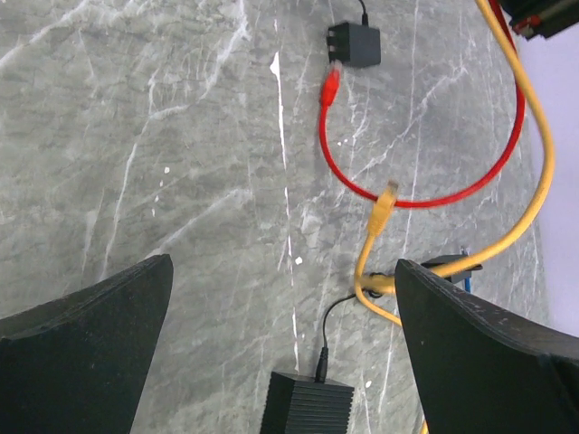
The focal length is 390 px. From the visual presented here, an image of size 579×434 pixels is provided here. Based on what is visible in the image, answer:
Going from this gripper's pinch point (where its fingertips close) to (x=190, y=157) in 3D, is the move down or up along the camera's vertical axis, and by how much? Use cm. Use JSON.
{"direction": "up", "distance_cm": 5.9}

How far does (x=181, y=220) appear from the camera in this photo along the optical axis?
10.29 inches

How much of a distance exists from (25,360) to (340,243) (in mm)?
301

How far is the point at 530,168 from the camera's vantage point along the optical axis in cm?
70.1

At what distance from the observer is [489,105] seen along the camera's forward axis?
0.609 m

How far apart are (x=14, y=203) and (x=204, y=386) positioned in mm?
157

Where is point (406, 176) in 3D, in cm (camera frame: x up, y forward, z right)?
(4.5, 43.7, 13.2)

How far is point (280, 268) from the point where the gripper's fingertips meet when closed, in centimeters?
16.3

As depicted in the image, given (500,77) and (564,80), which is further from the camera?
(564,80)

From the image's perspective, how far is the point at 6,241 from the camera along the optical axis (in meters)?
0.200

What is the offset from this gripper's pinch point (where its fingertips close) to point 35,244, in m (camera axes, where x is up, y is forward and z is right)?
(0.004, 0.058, -0.131)

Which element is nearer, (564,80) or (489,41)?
(489,41)

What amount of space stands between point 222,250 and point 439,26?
1.488ft

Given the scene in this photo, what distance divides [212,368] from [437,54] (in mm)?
475

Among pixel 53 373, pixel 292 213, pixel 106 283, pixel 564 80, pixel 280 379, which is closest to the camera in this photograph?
pixel 53 373

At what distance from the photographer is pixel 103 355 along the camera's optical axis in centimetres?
9.9

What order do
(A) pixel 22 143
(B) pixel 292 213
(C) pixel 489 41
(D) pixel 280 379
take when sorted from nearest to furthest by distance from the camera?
(A) pixel 22 143
(D) pixel 280 379
(B) pixel 292 213
(C) pixel 489 41

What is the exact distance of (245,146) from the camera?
0.301m

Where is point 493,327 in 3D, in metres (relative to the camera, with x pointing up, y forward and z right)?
(-0.023, 0.081, 0.043)

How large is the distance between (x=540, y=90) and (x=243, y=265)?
0.758 m

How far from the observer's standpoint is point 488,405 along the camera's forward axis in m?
0.075

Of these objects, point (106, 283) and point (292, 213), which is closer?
point (106, 283)

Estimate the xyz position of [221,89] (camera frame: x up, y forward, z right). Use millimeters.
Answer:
(95, 292, -51)

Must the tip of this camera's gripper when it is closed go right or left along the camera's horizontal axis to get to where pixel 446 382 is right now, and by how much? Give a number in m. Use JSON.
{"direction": "right", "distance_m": 0.042}

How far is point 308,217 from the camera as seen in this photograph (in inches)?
13.20

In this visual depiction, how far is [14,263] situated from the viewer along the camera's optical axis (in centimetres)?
20.1

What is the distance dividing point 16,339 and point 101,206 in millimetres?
173
